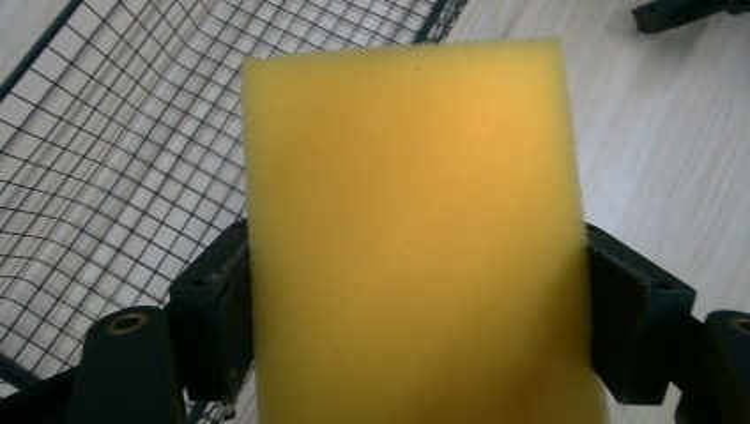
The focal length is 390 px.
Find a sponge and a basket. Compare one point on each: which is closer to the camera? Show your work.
Sponge: at (420, 295), depth: about 7.5 cm
Basket: at (122, 159), depth: about 23.4 cm
Depths: 7.5 < 23.4
Closer to the camera: sponge
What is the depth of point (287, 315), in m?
0.076
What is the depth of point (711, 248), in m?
0.225
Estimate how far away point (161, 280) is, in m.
0.222
